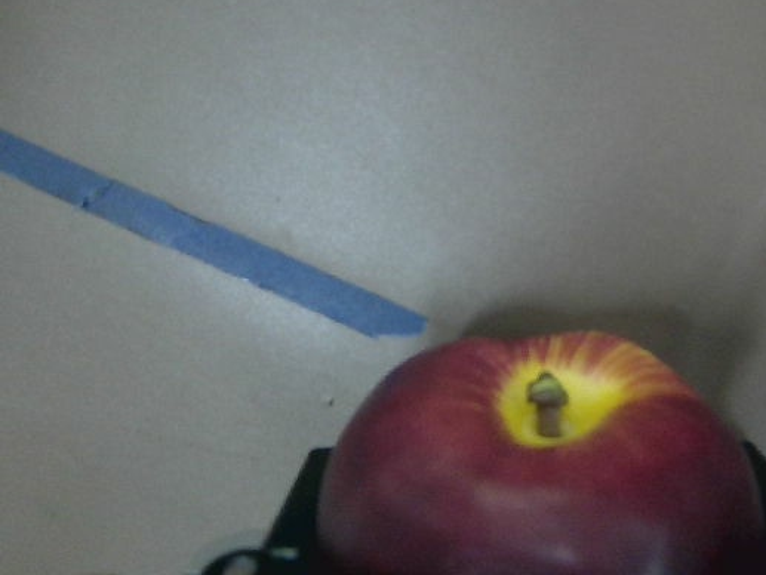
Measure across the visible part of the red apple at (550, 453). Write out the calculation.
Real span ≈ 7.5 cm
Opposite edges: (332, 453), (744, 453)
Span in pixels = 744 − 332 = 412 px
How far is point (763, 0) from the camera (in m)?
0.123
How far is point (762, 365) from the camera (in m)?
0.138
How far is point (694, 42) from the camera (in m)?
0.127
